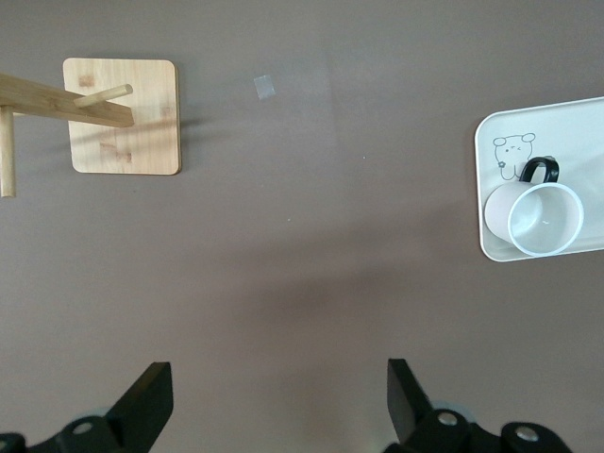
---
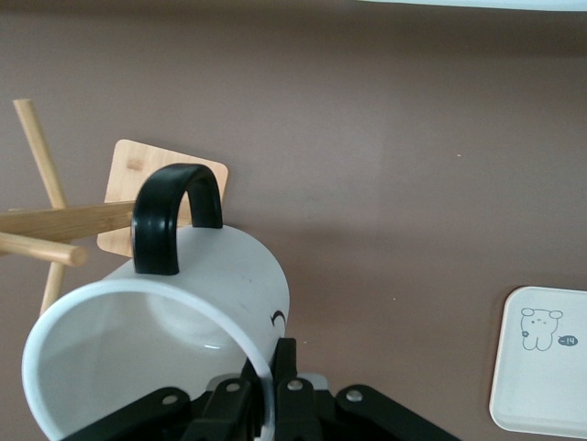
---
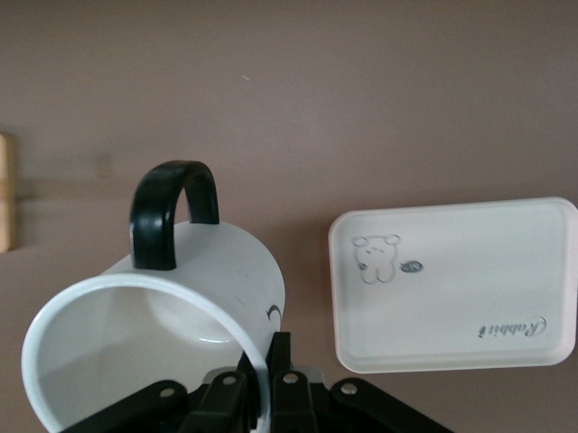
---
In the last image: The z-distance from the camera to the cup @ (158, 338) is 18.9 cm.
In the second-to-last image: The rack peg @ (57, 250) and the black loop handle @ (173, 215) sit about 9.4 cm from each other.
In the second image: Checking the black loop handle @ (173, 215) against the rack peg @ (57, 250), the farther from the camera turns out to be the rack peg.
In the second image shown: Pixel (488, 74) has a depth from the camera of 47.7 cm.
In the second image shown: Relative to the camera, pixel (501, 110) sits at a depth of 48.2 cm.
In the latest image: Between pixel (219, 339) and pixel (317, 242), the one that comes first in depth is pixel (219, 339).
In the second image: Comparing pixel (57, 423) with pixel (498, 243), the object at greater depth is pixel (498, 243).
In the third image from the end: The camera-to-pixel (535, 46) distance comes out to 49.6 cm.
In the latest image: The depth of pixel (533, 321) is 45.4 cm.
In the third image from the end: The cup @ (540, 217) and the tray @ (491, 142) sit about 13.8 cm from each other.
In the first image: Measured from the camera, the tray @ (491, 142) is 52.1 cm away.
